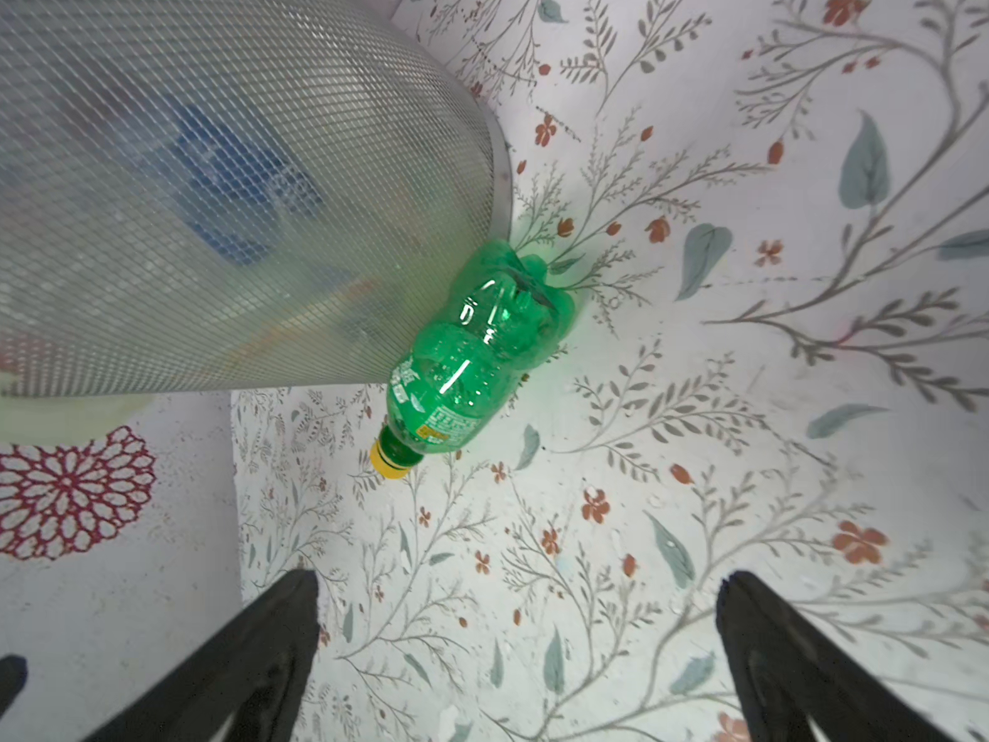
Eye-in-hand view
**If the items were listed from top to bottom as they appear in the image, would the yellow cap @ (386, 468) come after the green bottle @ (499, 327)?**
yes

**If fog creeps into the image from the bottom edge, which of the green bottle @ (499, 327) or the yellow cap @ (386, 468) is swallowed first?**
the yellow cap

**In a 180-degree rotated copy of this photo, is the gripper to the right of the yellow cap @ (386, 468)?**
no

